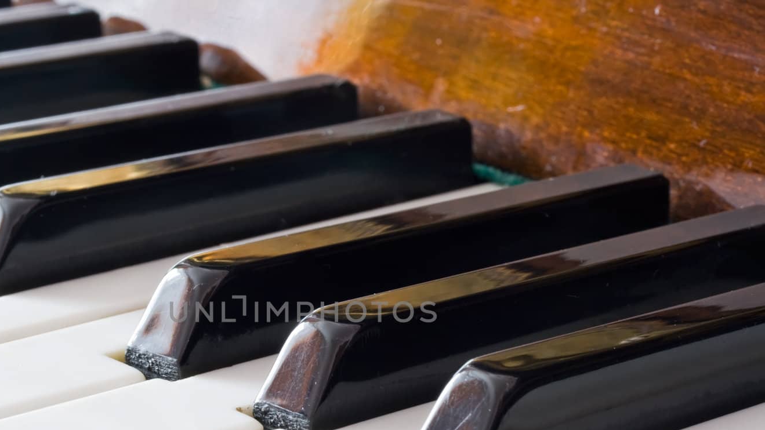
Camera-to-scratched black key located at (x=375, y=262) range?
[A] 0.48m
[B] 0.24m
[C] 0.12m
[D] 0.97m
[B] 0.24m

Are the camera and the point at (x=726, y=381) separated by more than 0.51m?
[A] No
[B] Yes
[A] No

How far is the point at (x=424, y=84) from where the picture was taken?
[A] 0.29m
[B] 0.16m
[A] 0.29m

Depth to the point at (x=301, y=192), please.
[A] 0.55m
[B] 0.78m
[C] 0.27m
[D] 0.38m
[C] 0.27m

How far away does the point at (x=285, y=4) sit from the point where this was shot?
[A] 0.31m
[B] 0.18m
[A] 0.31m

